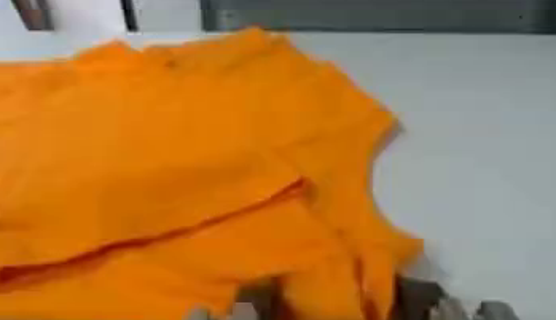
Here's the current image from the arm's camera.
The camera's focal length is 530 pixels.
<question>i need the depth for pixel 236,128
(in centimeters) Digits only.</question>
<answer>37.6</answer>
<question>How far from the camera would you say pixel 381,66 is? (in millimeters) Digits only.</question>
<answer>466</answer>
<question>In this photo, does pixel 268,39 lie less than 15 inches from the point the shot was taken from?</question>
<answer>No</answer>
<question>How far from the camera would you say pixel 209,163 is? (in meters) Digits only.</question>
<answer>0.324</answer>
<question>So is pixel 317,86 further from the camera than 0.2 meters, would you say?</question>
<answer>Yes</answer>
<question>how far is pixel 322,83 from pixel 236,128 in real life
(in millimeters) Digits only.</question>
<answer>91</answer>
